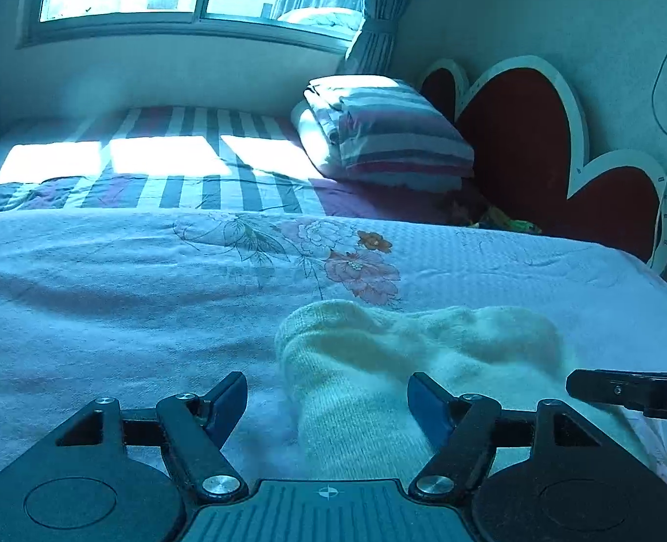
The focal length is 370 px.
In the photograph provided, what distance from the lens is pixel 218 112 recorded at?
4.929 feet

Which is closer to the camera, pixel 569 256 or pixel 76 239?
pixel 76 239

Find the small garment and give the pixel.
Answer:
(407, 360)

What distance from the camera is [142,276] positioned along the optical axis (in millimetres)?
212

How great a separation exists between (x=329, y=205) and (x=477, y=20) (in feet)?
4.163

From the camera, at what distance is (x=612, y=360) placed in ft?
0.887

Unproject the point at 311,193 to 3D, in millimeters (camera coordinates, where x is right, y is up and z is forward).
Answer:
(-63, 222, 1024)

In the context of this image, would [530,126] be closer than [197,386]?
No

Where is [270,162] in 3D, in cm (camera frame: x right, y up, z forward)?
(-20.4, 35.5, 113.9)

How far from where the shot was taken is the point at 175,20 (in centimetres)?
123.5

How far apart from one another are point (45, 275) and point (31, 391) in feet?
0.294

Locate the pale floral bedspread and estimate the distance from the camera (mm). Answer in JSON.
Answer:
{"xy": [85, 296], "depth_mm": 185}

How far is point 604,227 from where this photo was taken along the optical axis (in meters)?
0.864

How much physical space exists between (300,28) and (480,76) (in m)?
0.857

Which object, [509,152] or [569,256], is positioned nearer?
[569,256]

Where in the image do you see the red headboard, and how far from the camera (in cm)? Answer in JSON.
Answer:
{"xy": [524, 150], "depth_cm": 114.6}

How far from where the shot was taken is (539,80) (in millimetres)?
1026

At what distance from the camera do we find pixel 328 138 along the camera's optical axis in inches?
45.05

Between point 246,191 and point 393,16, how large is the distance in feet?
3.987

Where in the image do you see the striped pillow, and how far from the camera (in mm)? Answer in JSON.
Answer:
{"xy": [387, 135], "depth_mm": 1079}

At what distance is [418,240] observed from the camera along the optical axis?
0.337 metres
